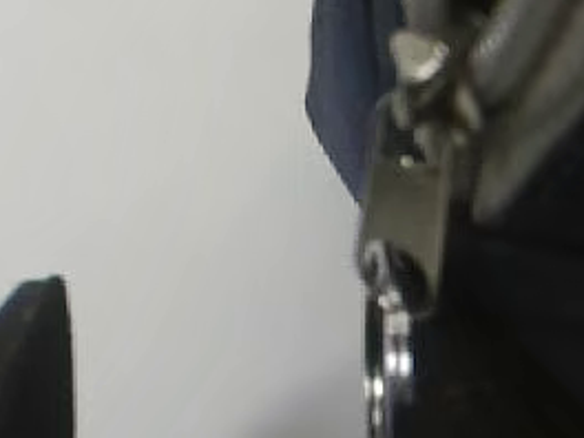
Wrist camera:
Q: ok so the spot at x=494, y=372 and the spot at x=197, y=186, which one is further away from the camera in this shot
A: the spot at x=197, y=186
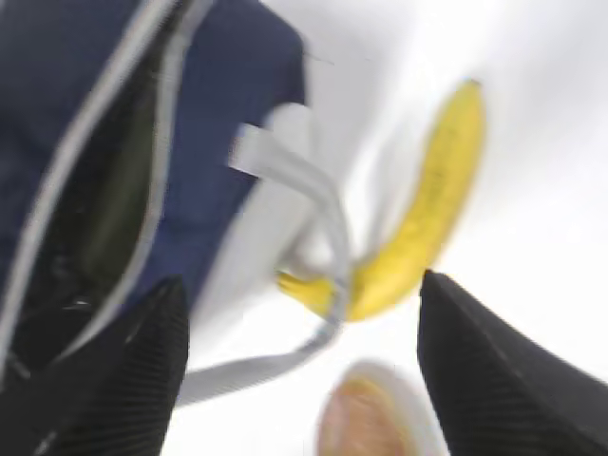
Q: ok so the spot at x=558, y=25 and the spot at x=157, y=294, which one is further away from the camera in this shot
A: the spot at x=558, y=25
